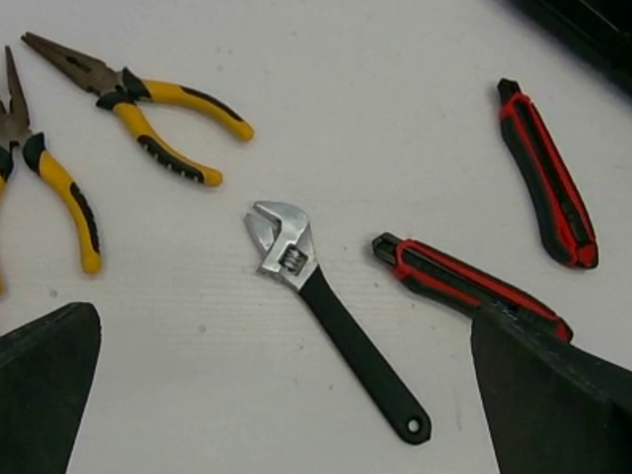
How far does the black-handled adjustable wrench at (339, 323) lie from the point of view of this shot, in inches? 15.9 inches
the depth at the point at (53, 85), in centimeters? 40.6 centimeters
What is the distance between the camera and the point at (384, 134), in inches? 18.2 inches
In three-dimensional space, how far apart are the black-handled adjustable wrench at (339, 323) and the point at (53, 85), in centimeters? 24.5 centimeters
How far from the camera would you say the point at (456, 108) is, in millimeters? 484 millimeters
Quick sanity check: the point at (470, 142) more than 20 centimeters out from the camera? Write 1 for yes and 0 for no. 1
